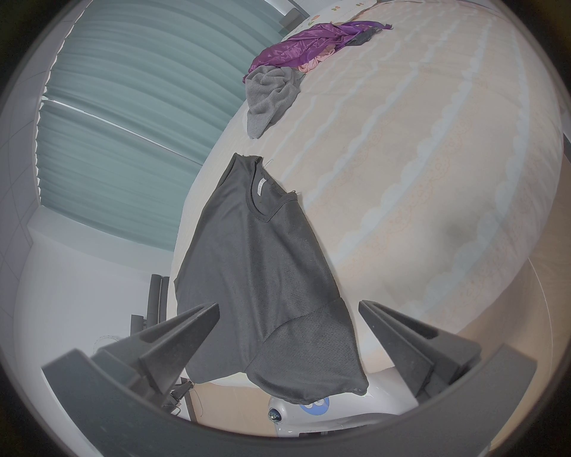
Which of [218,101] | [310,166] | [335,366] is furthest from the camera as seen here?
[218,101]

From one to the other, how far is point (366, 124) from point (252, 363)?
1.070 feet

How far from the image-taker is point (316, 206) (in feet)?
0.575

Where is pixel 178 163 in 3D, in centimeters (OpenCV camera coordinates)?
(-113.1, -69.2, 136.4)

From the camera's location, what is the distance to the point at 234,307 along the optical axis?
0.219 metres

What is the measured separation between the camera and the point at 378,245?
4.51 inches

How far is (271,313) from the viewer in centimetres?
16.5

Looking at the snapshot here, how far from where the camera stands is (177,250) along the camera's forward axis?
0.860 metres

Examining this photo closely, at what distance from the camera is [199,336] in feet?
0.215

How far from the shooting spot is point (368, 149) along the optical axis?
0.143 meters

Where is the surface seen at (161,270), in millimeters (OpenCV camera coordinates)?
(-1972, 669, 1992)

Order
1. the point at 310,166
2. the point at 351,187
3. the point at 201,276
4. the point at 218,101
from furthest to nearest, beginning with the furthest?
the point at 218,101, the point at 201,276, the point at 310,166, the point at 351,187

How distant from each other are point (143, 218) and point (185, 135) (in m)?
1.309

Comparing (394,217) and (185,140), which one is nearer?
(394,217)

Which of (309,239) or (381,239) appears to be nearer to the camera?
(381,239)

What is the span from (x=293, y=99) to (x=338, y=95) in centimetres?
15.5

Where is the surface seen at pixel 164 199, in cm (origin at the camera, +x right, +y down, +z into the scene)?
(-148.7, -36.3, 158.9)

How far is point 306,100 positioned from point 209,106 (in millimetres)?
1391

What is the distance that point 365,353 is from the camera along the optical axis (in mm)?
94

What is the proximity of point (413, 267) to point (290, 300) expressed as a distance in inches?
4.55

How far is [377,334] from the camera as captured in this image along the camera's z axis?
0.066 m

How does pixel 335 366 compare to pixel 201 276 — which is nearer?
pixel 335 366

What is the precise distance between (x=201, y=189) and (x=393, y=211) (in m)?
0.906
